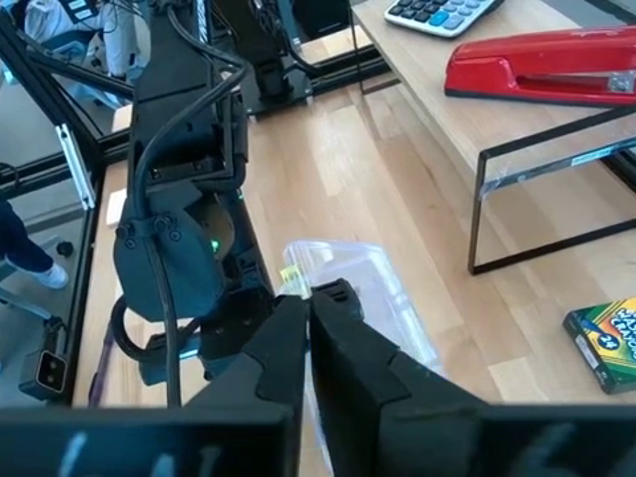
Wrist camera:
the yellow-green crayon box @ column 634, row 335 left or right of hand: right
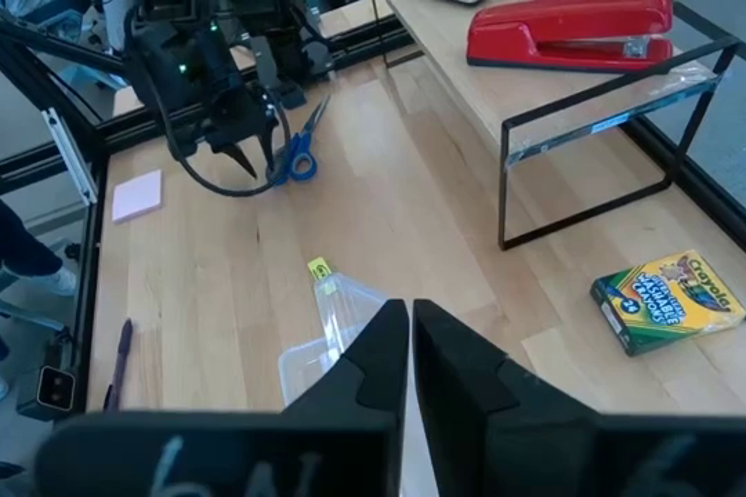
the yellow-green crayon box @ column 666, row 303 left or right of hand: right
